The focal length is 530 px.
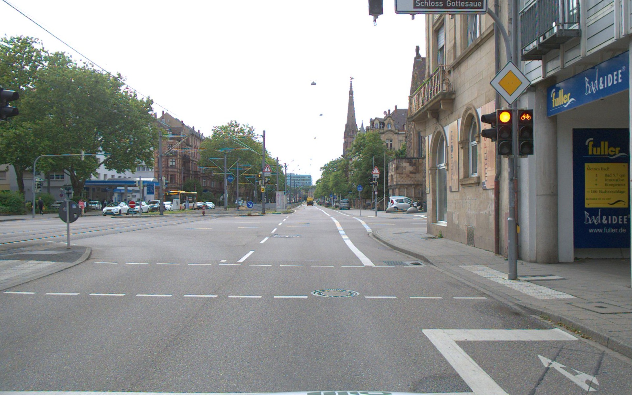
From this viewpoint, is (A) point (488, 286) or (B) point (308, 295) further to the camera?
(A) point (488, 286)

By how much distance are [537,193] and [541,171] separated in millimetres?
493

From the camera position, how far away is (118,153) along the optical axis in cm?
7448

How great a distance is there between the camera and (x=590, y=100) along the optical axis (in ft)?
33.9

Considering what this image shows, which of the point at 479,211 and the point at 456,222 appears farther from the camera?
the point at 456,222

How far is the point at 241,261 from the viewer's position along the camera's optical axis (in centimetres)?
1278

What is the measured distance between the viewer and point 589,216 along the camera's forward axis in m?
12.4

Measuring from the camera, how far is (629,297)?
25.4 ft

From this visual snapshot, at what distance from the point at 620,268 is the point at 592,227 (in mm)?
1694

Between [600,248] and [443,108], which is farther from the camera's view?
[443,108]

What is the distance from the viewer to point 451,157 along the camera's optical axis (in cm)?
1813

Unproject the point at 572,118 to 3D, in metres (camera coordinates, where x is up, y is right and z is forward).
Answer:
(1.68, 5.84, 12.33)

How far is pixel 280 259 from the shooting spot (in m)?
13.4

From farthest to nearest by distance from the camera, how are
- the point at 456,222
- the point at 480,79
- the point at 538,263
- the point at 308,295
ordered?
the point at 456,222 > the point at 480,79 > the point at 538,263 > the point at 308,295

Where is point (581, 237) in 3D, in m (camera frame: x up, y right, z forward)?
(-0.95, 6.04, 12.35)

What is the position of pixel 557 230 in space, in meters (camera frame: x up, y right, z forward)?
(-0.79, 5.38, 12.09)

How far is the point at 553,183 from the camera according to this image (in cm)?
1211

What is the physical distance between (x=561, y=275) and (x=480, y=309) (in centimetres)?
394

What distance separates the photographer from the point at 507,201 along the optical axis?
13178 millimetres

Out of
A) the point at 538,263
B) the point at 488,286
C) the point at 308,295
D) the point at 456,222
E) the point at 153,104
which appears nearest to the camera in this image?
the point at 308,295

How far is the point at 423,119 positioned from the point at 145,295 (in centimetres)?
1644

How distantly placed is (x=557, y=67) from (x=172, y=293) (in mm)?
8699

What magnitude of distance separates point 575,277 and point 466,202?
265 inches
